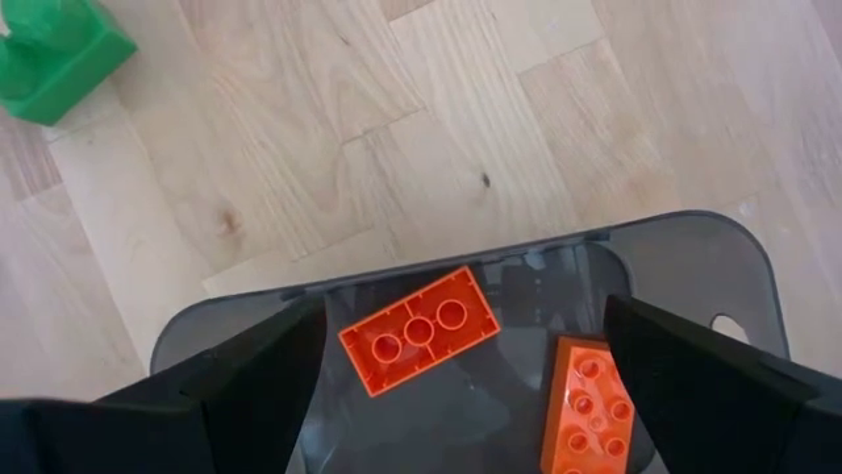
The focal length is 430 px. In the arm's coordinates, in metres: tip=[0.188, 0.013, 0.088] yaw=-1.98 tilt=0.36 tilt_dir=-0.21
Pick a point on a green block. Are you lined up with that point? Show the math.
Green block: pixel (66, 46)
Going straight down, the gripper lands at: (460, 284)
Gap right in the image: about -0.177 m
Gap up in the image: about 0.105 m
Image right, in the arm's axes = (cos(yaw), sin(yaw)) = (cos(-1.98), sin(-1.98)) = (-0.398, -0.917)
Image up, in the arm's axes = (-sin(yaw), cos(yaw)) = (0.917, -0.398)
Move = gap right * image right + gap up * image up = -0.177 * (-0.398, -0.917) + 0.105 * (0.917, -0.398) = (0.167, 0.121) m
New position = tip + move = (0.188, 0.013) + (0.167, 0.121) = (0.355, 0.134) m
Distance to move = sqrt(0.167^2 + 0.121^2) = 0.206 m
Lined up (within 0.02 m)? 0.206 >= 0.02, so no
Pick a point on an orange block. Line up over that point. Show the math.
Orange block: pixel (440, 321)
Going straight down, the gripper lands at: (460, 284)
Gap right in the image: about -0.008 m
Gap up in the image: about -0.014 m
Image right, in the arm's axes = (cos(yaw), sin(yaw)) = (cos(-1.98), sin(-1.98)) = (-0.398, -0.917)
Image up, in the arm's axes = (-sin(yaw), cos(yaw)) = (0.917, -0.398)
Move = gap right * image right + gap up * image up = -0.008 * (-0.398, -0.917) + (-0.014) * (0.917, -0.398) = (-0.010, 0.013) m
New position = tip + move = (0.188, 0.013) + (-0.010, 0.013) = (0.178, 0.026) m
Distance to move = sqrt((-0.010)^2 + 0.013^2) = 0.016 m
Lined up already (within 0.02 m)? 0.016 < 0.02, so yes
